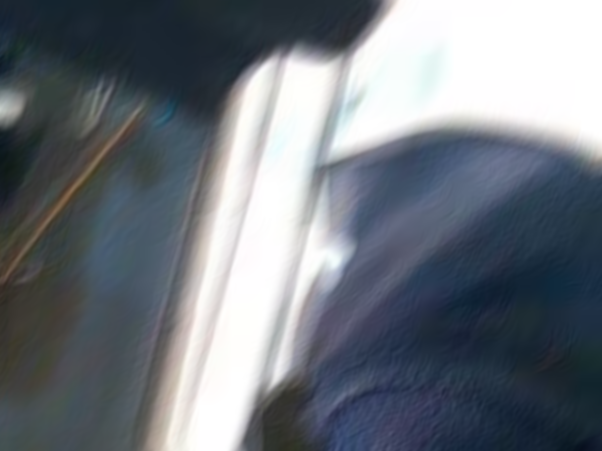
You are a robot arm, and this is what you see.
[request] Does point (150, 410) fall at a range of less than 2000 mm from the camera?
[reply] Yep
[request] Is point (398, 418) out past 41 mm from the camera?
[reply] Yep
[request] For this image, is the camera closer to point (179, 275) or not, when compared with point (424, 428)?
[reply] Nope
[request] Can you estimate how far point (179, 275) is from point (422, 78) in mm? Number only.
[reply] 473
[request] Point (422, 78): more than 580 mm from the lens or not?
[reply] Yep
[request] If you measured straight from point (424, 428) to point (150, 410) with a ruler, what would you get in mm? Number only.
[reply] 1179
